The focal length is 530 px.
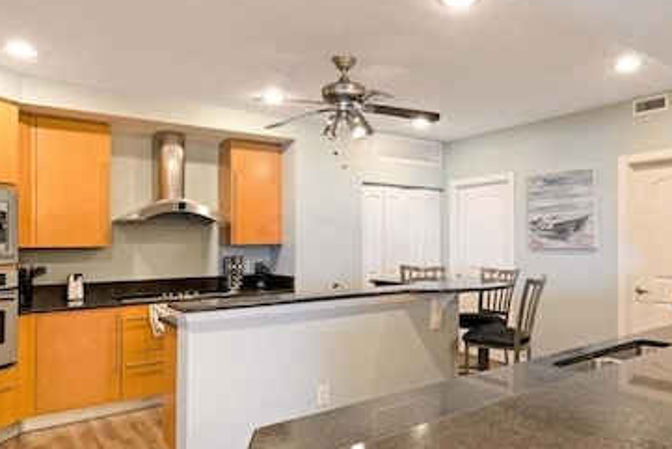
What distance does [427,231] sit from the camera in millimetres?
5644

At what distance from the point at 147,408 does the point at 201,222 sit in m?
1.63

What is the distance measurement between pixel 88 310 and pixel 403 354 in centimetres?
227

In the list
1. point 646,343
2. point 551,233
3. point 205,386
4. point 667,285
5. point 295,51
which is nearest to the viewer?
point 646,343

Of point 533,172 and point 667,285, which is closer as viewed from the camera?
point 667,285

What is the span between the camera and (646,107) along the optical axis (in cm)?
384

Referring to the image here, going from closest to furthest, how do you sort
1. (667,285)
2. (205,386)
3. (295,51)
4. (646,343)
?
(646,343), (205,386), (295,51), (667,285)

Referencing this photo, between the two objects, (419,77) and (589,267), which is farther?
(589,267)

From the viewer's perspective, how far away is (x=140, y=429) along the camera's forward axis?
3.71 metres

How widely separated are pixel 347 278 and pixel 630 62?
117 inches

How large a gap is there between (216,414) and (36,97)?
2.55 m

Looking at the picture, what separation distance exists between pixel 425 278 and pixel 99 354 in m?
2.78

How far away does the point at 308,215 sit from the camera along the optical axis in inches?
191

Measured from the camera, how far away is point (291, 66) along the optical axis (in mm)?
3416

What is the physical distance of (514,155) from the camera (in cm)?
491

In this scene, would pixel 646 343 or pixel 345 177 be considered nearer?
pixel 646 343

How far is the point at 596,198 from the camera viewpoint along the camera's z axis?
4158mm

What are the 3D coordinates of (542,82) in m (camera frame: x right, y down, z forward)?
(1.45, -0.98, 3.59)

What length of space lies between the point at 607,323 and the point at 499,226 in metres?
1.43

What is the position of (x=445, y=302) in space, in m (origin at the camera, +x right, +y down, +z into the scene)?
(0.73, 0.52, 3.39)

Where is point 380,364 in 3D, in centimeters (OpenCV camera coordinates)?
(28, 83, 308)

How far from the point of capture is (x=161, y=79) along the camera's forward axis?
378 cm

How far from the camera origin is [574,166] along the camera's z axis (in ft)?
14.3
